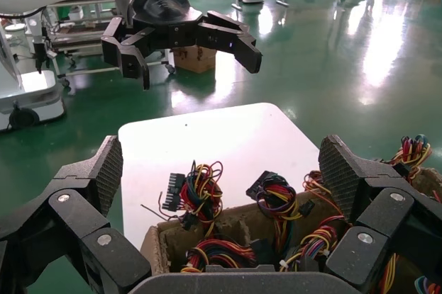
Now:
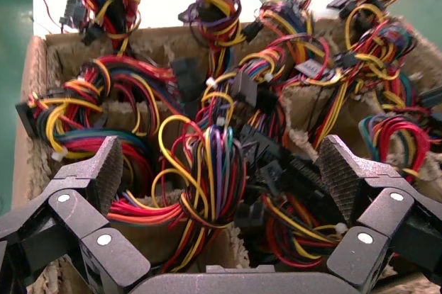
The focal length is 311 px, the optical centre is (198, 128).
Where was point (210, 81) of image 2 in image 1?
[282, 262]
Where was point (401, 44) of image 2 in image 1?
hidden
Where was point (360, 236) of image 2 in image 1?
on the gripper
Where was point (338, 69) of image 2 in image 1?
hidden
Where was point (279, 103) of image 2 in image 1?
hidden
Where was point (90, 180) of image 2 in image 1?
on the gripper
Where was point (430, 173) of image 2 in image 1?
out of view
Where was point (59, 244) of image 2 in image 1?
on the gripper
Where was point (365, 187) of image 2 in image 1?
on the gripper
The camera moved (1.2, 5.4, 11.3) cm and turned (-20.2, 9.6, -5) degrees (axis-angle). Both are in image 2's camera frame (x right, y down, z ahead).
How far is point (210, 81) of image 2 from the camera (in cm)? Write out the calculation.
In image 1: (282, 262)
Lens distortion: small
Without the rotation = (282, 262) rotated by (20.2, -9.6, 5) degrees = (217, 147)
Parallax in y = 147 - 81 = 66 px
Pixels from centre = 147 - 128 = 19 px
Depth = (focal length * move down - pixels from centre * move ahead) / parallax = (311 * 5.4 - 19 * 11.3) / 66 = (1679.4 - 214.7) / 66 = 1464.7 / 66 = 22.2 cm
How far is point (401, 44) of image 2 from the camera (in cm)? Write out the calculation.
In image 1: hidden, so can't triangulate
Depth by eye ~ 25.7 cm
